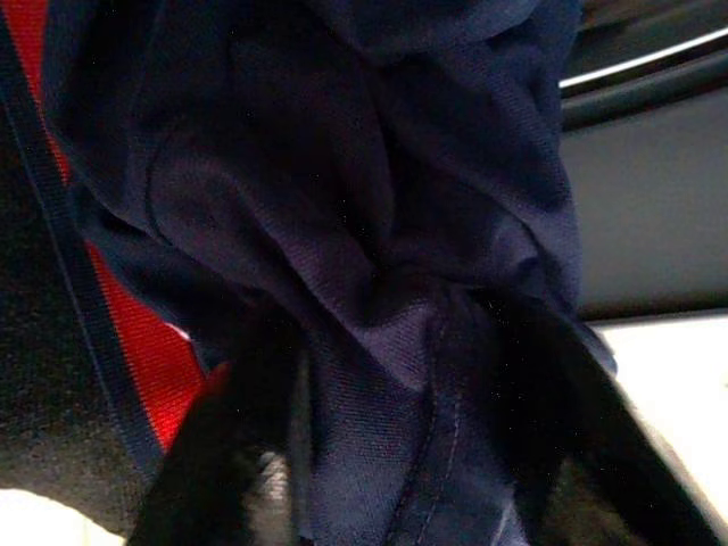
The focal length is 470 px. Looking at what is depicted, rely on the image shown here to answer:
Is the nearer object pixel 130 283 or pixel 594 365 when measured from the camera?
pixel 594 365

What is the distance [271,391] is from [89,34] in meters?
0.08

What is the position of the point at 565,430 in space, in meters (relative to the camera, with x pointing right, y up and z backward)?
(0.027, -0.021, -0.062)

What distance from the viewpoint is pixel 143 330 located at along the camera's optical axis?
0.12 m

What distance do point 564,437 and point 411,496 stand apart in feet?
0.10

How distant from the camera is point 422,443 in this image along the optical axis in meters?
0.08

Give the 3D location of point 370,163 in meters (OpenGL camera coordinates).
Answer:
(0.001, 0.021, -0.087)

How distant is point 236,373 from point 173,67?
0.06 m

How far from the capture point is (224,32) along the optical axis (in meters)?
0.09

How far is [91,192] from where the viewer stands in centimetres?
9.5

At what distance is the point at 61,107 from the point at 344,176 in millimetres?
61

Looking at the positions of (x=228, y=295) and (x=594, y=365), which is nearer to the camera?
(x=594, y=365)

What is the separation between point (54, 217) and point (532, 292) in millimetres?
117

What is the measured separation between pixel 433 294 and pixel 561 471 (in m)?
0.03

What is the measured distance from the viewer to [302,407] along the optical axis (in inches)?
2.79

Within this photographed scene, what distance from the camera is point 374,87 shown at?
0.09 meters

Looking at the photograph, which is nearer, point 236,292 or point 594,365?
point 594,365

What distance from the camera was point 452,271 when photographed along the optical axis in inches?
3.46

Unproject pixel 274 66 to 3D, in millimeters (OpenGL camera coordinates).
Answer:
(-18, 40, -87)

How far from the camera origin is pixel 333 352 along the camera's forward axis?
0.261ft

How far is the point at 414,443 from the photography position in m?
0.08
